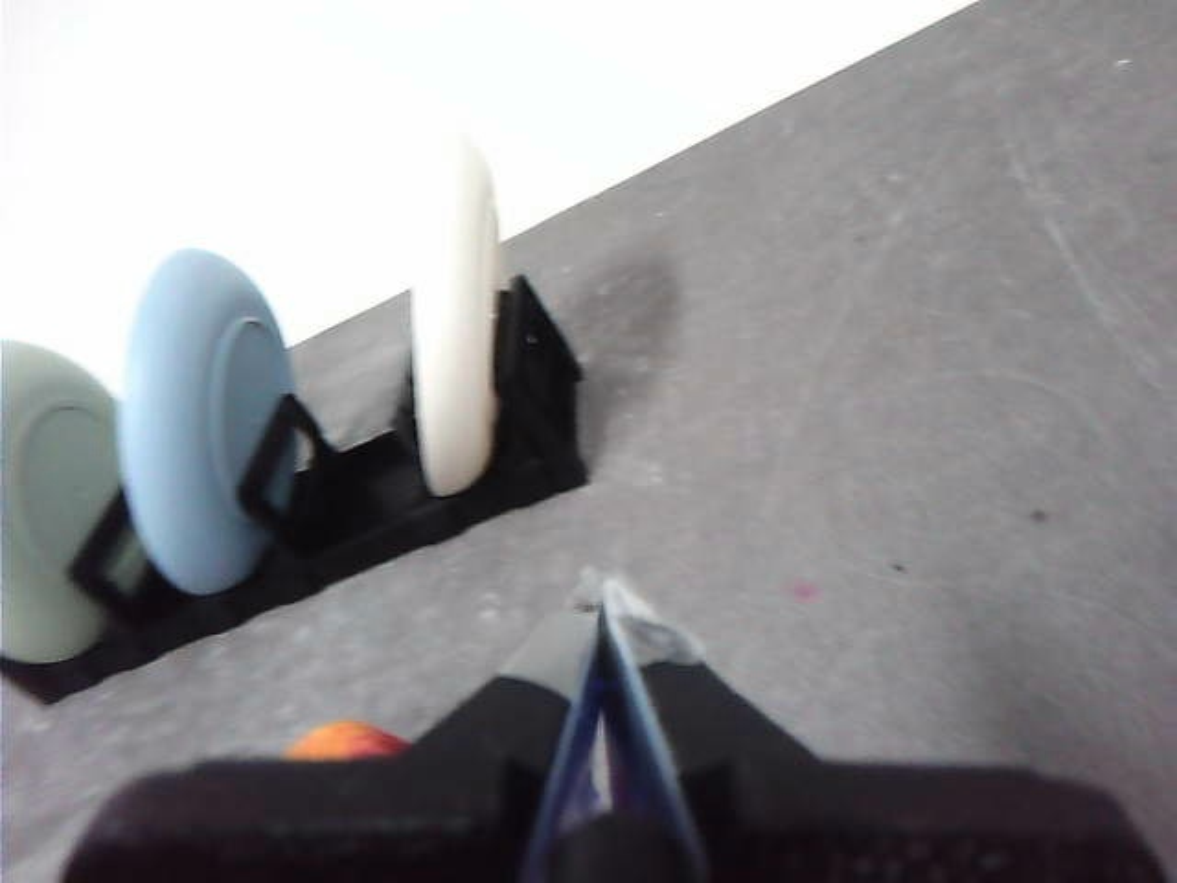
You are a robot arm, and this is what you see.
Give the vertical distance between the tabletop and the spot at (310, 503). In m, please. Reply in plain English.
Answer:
Relative to the tabletop, the height of the spot at (310, 503) is 0.022 metres.
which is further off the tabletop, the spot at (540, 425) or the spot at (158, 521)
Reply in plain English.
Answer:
The one that's higher is the spot at (158, 521).
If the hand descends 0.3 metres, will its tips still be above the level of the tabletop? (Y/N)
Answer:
N
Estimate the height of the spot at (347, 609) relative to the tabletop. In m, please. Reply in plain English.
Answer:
Relative to the tabletop, the height of the spot at (347, 609) is 0.000 metres.
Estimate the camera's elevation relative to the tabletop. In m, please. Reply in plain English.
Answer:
The camera is 0.260 metres above the tabletop.
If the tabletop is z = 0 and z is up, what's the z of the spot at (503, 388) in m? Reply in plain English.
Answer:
Relative to the tabletop, the height of the spot at (503, 388) is 0.070 metres.
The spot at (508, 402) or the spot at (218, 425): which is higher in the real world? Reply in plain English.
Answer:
The one that's higher is the spot at (218, 425).
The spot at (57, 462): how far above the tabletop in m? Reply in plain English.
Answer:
The spot at (57, 462) is 0.118 metres above the tabletop.
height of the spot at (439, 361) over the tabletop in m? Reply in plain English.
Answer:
Relative to the tabletop, the height of the spot at (439, 361) is 0.110 metres.
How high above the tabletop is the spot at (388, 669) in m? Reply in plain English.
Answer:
Measured up from the tabletop, the spot at (388, 669) is at 0.000 metres.
